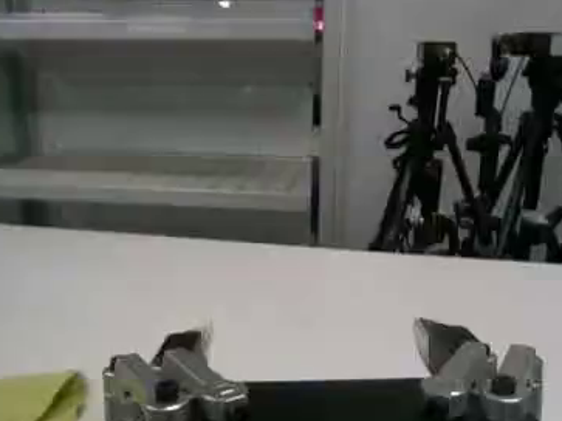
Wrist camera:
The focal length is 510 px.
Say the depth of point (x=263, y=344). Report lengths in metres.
about 0.441 m
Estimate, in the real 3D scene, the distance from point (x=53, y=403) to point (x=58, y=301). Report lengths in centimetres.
about 17.7 cm
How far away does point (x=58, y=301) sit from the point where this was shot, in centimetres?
about 52.5 cm
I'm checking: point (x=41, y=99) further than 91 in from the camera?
nope
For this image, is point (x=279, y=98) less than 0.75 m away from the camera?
nope
